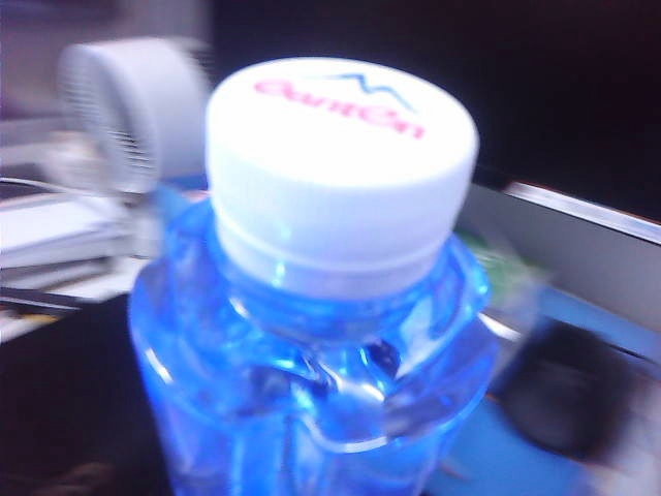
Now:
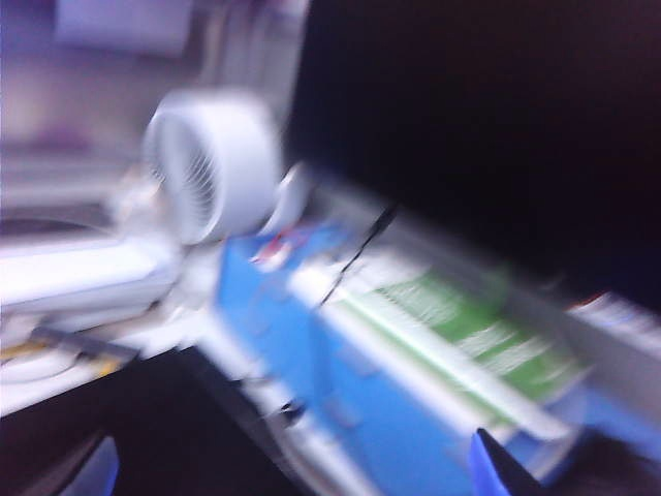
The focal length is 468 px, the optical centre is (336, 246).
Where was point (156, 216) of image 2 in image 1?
[99, 167]
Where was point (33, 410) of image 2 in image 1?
out of view
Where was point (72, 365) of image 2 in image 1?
[14, 320]
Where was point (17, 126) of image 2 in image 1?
out of view
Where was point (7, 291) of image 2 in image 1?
out of view
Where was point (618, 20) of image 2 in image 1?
out of view
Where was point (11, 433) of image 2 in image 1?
out of view
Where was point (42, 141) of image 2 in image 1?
out of view
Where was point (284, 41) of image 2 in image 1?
out of view
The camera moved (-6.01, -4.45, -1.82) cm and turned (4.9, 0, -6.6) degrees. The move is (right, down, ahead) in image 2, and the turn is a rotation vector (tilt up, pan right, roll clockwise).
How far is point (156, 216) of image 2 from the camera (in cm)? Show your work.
Match in image 1: (99, 167)
Lens distortion: small
With the camera's turn undone = (99, 167) rotated by (-4.9, 0, 6.6) degrees = (110, 181)
Shift in x = 110 - 156 = -46 px
Pixels from centre = 110 - 336 = -226 px
Depth = (focal length * move right - pixels from centre * move ahead) / shift = (468 * (-6.01) - (-226) * (-1.82)) / (-46) = (-2812.68 - 411.32) / (-46) = -3224 / (-46) = 70.1 cm
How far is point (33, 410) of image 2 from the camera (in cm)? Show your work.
Match in image 1: out of view, so can't triangulate
Depth ~ 40.1 cm
